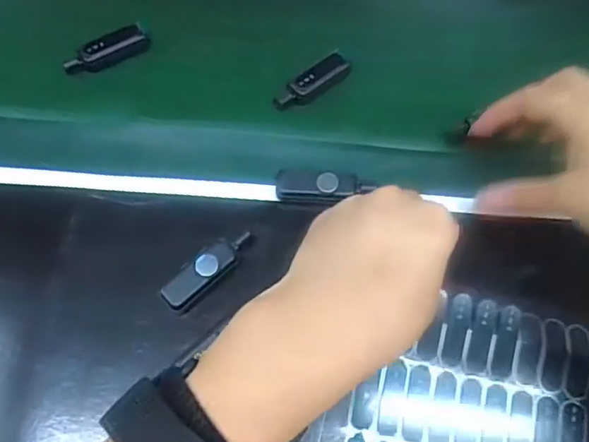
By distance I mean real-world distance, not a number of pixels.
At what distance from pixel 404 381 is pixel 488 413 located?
1.77 inches

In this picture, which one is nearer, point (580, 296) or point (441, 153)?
point (580, 296)

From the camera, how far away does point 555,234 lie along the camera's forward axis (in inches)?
11.87

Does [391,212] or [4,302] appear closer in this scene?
[391,212]

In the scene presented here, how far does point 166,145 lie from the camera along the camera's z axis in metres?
0.33

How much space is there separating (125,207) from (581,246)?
0.26 metres

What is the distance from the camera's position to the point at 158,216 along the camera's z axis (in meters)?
0.30

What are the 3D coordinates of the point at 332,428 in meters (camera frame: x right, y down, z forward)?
(0.019, 0.105, 0.270)

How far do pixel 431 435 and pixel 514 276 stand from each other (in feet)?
0.32

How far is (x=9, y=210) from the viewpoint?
0.30 meters

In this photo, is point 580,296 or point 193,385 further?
point 580,296

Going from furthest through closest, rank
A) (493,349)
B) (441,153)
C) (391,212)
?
(441,153) → (493,349) → (391,212)

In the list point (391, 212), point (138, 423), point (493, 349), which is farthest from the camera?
point (493, 349)

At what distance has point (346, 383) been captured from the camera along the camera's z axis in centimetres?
19.1

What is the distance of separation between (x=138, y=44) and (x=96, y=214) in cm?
12.7

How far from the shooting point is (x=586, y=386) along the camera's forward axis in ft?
0.91

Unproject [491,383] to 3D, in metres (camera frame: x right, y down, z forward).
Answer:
(0.102, 0.084, 0.277)

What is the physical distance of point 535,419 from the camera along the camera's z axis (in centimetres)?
27.2

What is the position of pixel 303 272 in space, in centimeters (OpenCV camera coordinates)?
(0.3, 2.0, 20.7)

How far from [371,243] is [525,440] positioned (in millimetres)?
148

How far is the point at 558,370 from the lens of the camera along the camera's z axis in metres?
0.28

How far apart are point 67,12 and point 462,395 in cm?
89.0

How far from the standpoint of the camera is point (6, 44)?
84.6 cm
